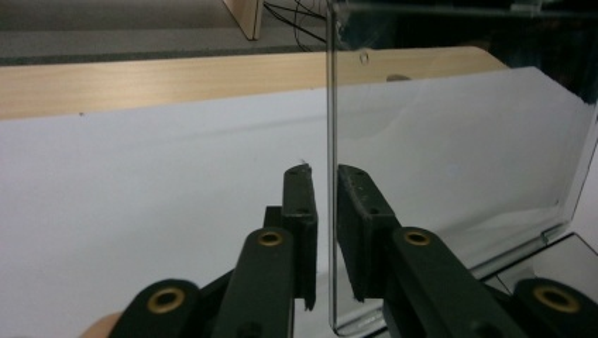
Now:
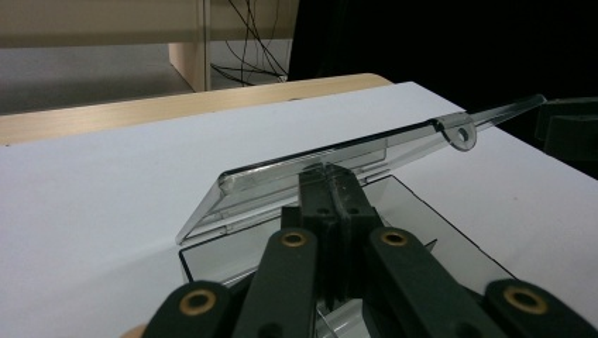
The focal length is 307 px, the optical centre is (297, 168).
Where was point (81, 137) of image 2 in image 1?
[163, 110]
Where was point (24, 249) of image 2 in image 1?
[115, 280]
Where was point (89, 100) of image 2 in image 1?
[134, 27]
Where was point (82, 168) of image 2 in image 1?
[169, 158]
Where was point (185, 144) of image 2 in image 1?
[285, 133]
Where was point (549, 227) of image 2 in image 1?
out of view
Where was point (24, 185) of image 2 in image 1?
[105, 177]
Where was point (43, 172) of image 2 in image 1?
[124, 159]
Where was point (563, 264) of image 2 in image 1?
out of view
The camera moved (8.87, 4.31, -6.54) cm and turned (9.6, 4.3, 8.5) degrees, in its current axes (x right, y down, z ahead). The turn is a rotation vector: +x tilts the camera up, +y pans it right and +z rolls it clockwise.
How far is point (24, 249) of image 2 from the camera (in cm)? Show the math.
In image 1: (115, 280)
Lens distortion: small
Corrected for the turn = (115, 280) rotated by (-9.6, -4.3, -8.5) degrees = (89, 383)
Shift in y = 383 - 249 = 134 px
Pixels from centre = 383 - 168 = 215 px
Depth = (focal length * move down - pixels from centre * move ahead) / shift = (307 * 4.31 - 215 * (-6.54)) / 134 = (1323.17 - (-1406.1)) / 134 = 2729.27 / 134 = 20.4 cm
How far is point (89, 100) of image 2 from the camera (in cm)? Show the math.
In image 1: (134, 27)
Lens distortion: small
Corrected for the turn = (134, 27) rotated by (-9.6, -4.3, -8.5) degrees = (98, 107)
Shift in x = 98 - 89 = 9 px, too small to triangulate
Depth by eye ~ 157.5 cm
